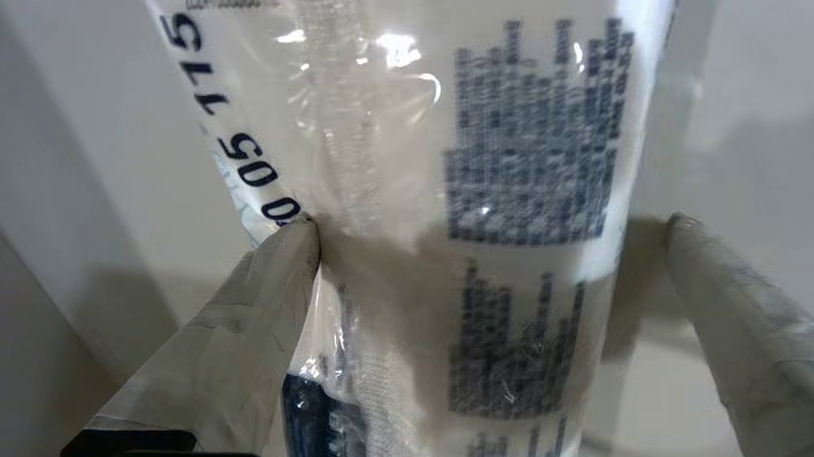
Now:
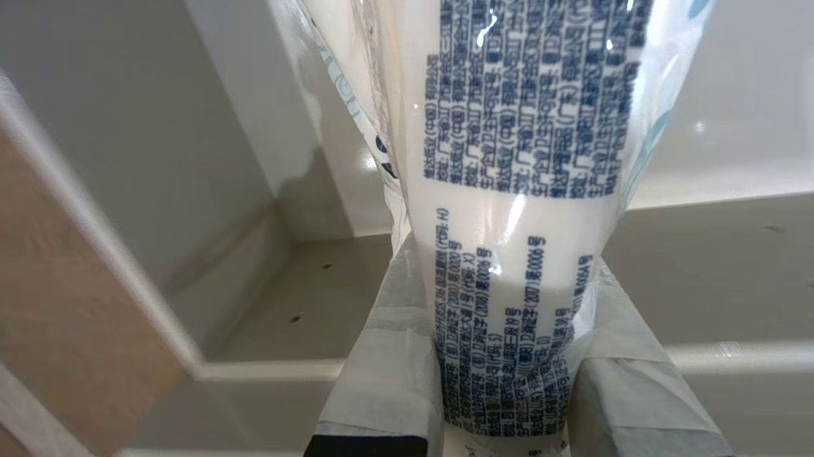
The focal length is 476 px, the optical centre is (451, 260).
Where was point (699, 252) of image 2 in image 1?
out of view
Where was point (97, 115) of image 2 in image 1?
out of view
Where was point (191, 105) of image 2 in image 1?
out of view
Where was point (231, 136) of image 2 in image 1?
[0, 333]
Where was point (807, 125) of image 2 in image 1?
out of view
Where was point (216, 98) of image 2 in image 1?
out of view
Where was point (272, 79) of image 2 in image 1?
[86, 238]
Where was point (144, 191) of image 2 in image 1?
out of view
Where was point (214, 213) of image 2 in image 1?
out of view
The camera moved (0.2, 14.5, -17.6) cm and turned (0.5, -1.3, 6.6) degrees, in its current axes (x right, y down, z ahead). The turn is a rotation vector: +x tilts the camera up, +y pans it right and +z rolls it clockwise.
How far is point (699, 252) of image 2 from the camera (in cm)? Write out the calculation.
Match in image 1: out of view, so can't triangulate
Depth by eye ≈ 31.4 cm
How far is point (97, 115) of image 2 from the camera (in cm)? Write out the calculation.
Match in image 1: out of view, so can't triangulate
Depth by eye ≈ 25.7 cm
